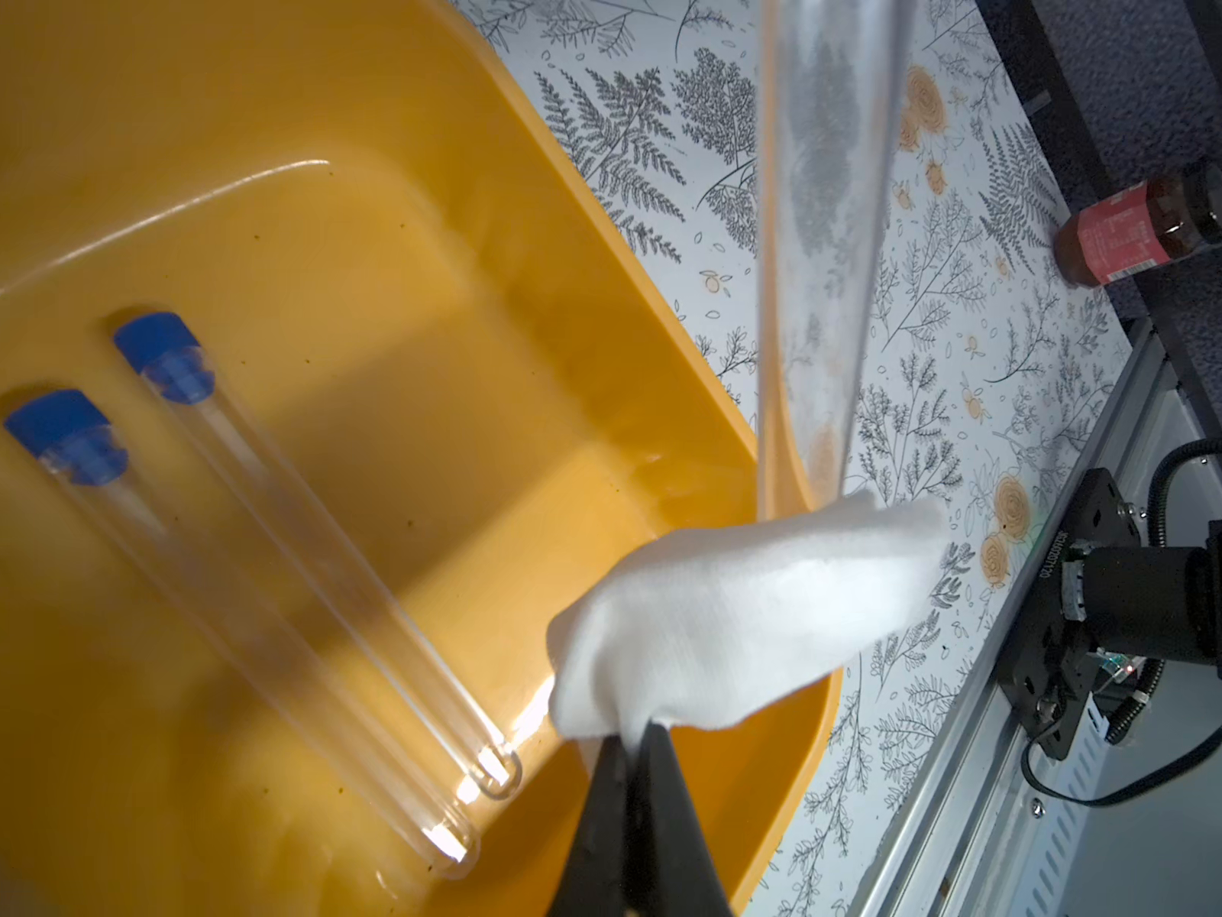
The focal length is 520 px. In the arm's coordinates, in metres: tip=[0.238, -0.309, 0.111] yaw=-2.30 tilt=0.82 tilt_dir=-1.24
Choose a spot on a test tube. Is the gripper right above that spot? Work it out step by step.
Test tube: pixel (155, 338)
Spot straight below the gripper: (506, 674)
Gap right in the picture ≈ -0.098 m
Gap up in the picture ≈ 0.084 m
Picture right, in the arm's axes = (cos(yaw), sin(yaw)) = (cos(-2.30), sin(-2.30)) = (-0.666, -0.746)
Picture up, in the arm's axes = (-sin(yaw), cos(yaw)) = (0.746, -0.666)
Move = gap right × picture right + gap up × picture up = -0.098 × (-0.666, -0.746) + 0.084 × (0.746, -0.666) = (0.128, 0.017) m
Goal = tip + move = (0.238, -0.309) + (0.128, 0.017) = (0.366, -0.292) m
Length of the move = √(0.128² + 0.017²) = 0.129 m
Lined up (within 0.02 m)? 0.129 ≥ 0.02, so no
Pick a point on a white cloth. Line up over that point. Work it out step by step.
White cloth: pixel (725, 616)
Spot straight below the gripper: (506, 674)
Gap right in the picture ≈ 0.010 m
Gap up in the picture ≈ 0.023 m
Picture right, in the arm's axes = (cos(yaw), sin(yaw)) = (cos(-2.30), sin(-2.30)) = (-0.666, -0.746)
Picture up, in the arm's axes = (-sin(yaw), cos(yaw)) = (0.746, -0.666)
Move = gap right × picture right + gap up × picture up = 0.010 × (-0.666, -0.746) + 0.023 × (0.746, -0.666) = (0.010, -0.023) m
Goal = tip + move = (0.238, -0.309) + (0.010, -0.023) = (0.248, -0.332) m
Length of the move = √(0.010² + (-0.023)²) = 0.025 m
Lined up before the move (within 0.02 m)? 0.025 ≥ 0.02, so no
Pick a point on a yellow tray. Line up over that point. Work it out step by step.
Yellow tray: pixel (302, 173)
Spot straight below the gripper: (506, 674)
Gap right in the picture ≈ -0.074 m
Gap up in the picture ≈ 0.144 m
Picture right, in the arm's axes = (cos(yaw), sin(yaw)) = (cos(-2.30), sin(-2.30)) = (-0.666, -0.746)
Picture up, in the arm's axes = (-sin(yaw), cos(yaw)) = (0.746, -0.666)
Move = gap right × picture right + gap up × picture up = -0.074 × (-0.666, -0.746) + 0.144 × (0.746, -0.666) = (0.157, -0.041) m
Goal = tip + move = (0.238, -0.309) + (0.157, -0.041) = (0.395, -0.350) m
Length of the move = √(0.157² + (-0.041)²) = 0.162 m
Lined up before the move (within 0.02 m)? 0.162 ≥ 0.02, so no
